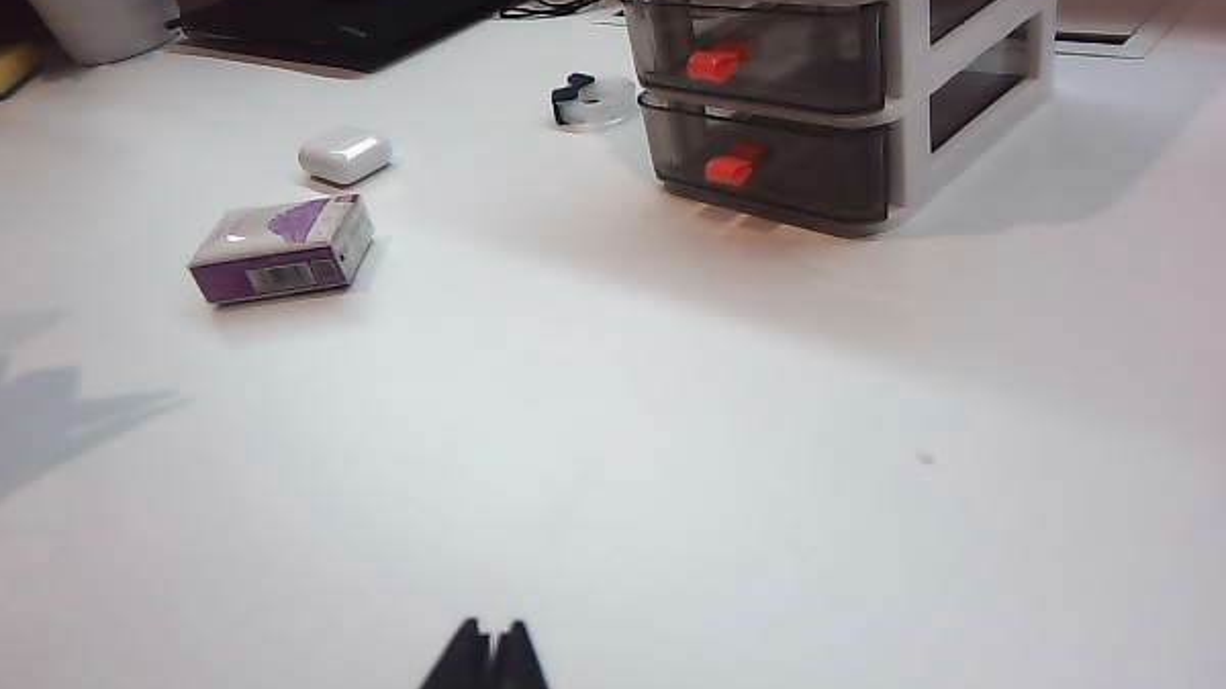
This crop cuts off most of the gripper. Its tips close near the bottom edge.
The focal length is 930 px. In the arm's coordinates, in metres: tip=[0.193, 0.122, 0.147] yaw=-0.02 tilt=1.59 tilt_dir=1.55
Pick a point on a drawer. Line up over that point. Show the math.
Drawer: at (838, 5)
Where the gripper would land: below the picture
Offset right in the picture ≈ 0.096 m
Offset up in the picture ≈ 0.297 m
Picture right, in the arm's axes = (cos(yaw), sin(yaw)) = (cos(-0.02), sin(-0.02)) = (1.000, -0.020)
Picture up, in the arm's axes = (-sin(yaw), cos(yaw)) = (0.020, 1.000)
Move = offset right × picture right + offset up × picture up = 0.096 × (1.000, -0.020) + 0.297 × (0.020, 1.000) = (0.102, 0.295) m
New position = tip + move = (0.193, 0.122) + (0.102, 0.295) = (0.295, 0.417) m
Length of the move = √(0.102² + 0.295²) = 0.312 m
Lined up before the move (within 0.02 m)? 0.312 ≥ 0.02, so no
